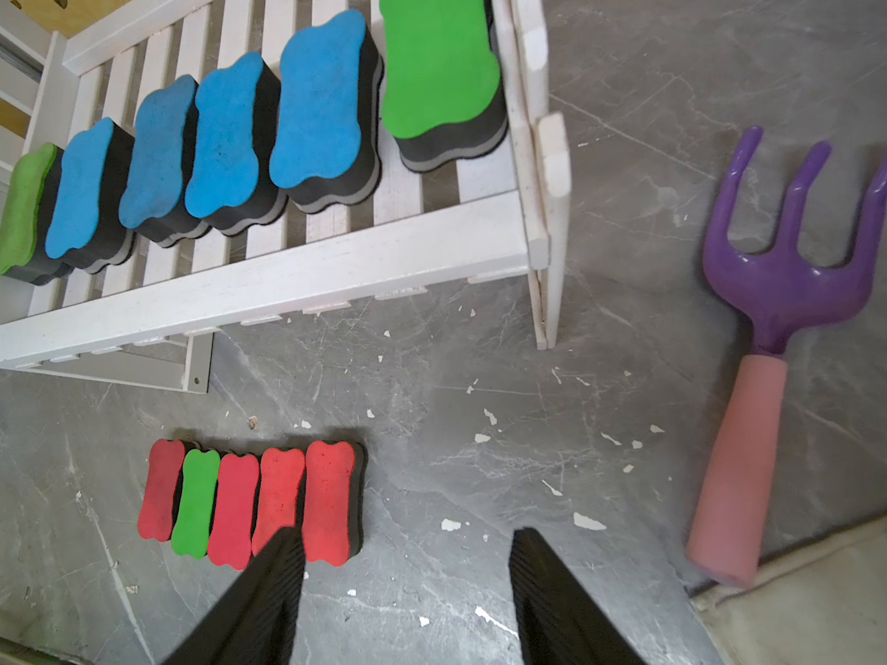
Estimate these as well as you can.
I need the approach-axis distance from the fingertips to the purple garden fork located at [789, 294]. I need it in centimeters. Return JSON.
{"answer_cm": 12.3}
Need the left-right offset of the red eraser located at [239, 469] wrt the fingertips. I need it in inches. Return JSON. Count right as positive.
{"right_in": -4.8}
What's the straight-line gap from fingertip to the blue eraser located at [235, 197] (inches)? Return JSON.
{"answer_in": 5.2}
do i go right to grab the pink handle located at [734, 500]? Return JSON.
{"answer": true}
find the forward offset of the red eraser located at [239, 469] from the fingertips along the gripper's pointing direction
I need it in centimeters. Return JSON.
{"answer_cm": 14.2}
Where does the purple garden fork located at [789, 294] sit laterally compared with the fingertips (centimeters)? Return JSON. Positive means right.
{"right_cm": 20.2}
